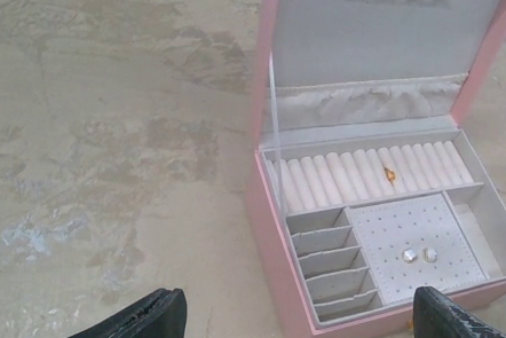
What's the sideways correction so the jaws line up with the pink box at pixel (381, 221), in m? Leave out the unit. Use signs: + is right.
=> +0.060
fingertips to the pink box at pixel (381, 221), forward component along the approach axis only, in m? Leave out the unit.
=> 0.213
